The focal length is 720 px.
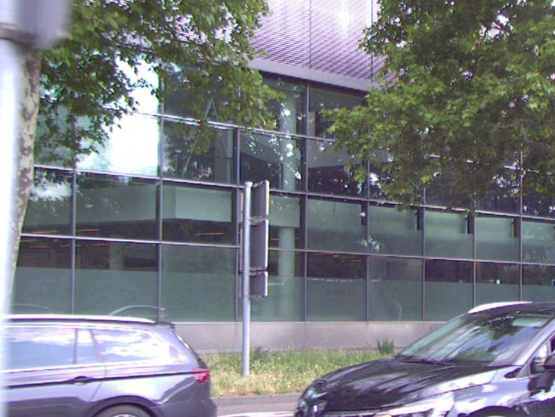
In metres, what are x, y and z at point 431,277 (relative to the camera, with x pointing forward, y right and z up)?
(73.28, 15.96, -6.80)

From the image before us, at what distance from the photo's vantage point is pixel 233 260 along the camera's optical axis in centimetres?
6918

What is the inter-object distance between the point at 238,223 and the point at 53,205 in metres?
11.4

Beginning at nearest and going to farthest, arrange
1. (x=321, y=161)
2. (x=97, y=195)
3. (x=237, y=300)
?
1. (x=97, y=195)
2. (x=321, y=161)
3. (x=237, y=300)

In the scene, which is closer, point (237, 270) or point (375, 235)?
point (375, 235)

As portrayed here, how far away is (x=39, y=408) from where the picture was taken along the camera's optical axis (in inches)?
245

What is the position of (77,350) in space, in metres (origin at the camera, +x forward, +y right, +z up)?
(6.59, -1.77, -1.23)

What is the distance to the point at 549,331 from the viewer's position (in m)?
1.97

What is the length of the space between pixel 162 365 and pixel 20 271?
53.4 ft

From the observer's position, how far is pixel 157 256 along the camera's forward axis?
55802 millimetres

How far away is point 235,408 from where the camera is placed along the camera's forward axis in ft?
22.8

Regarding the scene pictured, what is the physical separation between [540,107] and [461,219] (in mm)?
41252

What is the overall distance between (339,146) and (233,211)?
27.3 ft

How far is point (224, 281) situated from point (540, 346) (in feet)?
213

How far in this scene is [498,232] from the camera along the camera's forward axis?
39315 millimetres

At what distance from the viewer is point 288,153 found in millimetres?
35941

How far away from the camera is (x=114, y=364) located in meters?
6.77

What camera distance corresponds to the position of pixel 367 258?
63494 mm

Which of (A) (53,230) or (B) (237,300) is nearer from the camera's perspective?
(A) (53,230)

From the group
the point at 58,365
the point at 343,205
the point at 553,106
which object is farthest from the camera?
the point at 343,205

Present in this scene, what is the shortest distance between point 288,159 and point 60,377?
95.0 ft

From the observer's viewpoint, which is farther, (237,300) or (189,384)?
(237,300)

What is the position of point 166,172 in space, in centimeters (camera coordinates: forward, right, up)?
(2399, -347, 104)
